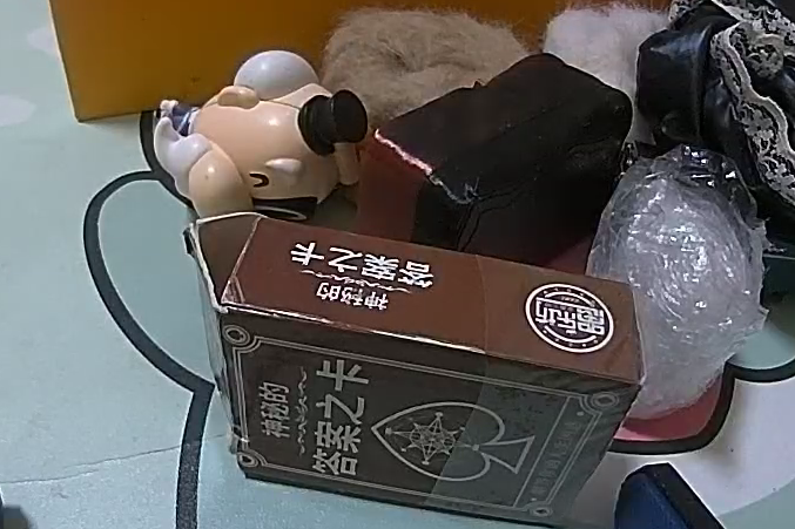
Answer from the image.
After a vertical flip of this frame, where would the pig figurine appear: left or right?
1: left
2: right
1: left
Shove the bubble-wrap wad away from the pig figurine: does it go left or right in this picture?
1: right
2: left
1: right
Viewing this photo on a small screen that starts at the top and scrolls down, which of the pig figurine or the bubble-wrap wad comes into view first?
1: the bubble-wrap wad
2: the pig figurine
2: the pig figurine
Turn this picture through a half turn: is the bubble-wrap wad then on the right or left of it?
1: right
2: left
2: left
